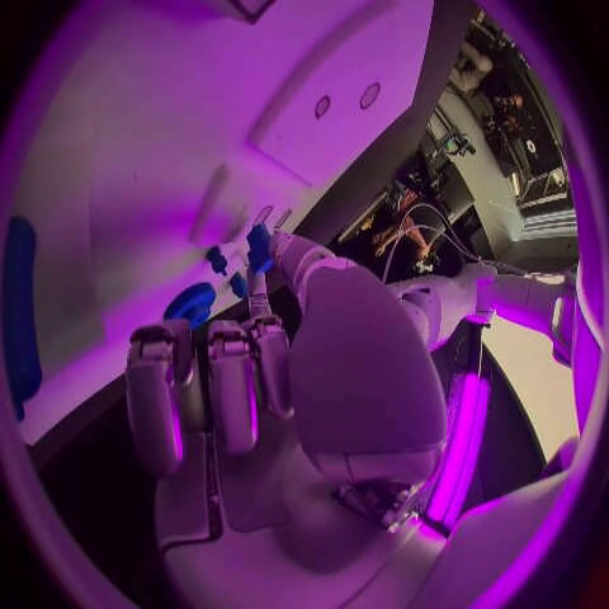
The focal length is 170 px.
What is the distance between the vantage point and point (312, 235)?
349 mm

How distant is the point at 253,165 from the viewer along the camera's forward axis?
0.09 metres

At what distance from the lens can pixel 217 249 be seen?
0.453 ft

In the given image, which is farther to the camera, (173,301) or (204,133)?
(173,301)

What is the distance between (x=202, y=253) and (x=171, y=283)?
0.110 feet

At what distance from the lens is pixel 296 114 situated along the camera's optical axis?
73mm

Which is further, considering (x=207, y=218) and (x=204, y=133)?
(x=207, y=218)

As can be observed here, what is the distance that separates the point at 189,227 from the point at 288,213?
0.357 feet

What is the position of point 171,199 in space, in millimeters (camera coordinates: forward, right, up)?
(68, -66, 44)

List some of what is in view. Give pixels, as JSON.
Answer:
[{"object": "small blue peg", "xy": [259, 245]}]

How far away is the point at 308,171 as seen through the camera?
13.6 cm

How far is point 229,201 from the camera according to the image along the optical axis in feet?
0.32

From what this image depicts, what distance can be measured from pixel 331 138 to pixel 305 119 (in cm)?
4.5

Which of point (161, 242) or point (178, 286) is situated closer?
point (161, 242)

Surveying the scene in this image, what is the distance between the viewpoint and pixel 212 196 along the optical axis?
0.09 meters

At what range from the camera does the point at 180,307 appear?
140 millimetres

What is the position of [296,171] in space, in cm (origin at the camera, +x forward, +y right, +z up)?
(12.2, -0.3, 8.5)

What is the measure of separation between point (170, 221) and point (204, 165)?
0.03 m
